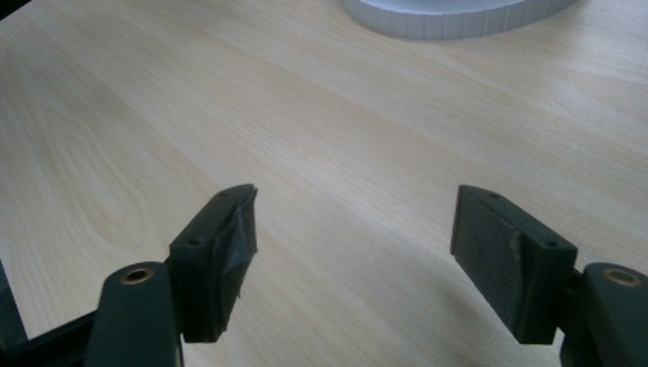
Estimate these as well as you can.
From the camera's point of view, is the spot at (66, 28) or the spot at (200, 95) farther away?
The spot at (66, 28)
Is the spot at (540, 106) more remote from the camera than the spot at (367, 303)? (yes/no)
Yes
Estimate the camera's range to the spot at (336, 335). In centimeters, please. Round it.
12 cm
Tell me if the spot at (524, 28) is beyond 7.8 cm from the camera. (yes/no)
Yes
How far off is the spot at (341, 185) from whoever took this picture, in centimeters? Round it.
15 cm
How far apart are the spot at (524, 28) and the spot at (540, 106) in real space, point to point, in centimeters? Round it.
6 cm
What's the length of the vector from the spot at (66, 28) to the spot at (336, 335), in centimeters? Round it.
39 cm
